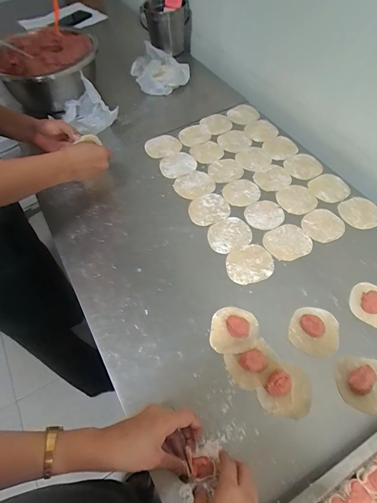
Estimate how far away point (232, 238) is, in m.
0.64
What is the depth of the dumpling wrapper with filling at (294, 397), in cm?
45.4
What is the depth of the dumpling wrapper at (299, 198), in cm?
67.9
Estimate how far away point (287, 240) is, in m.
0.62
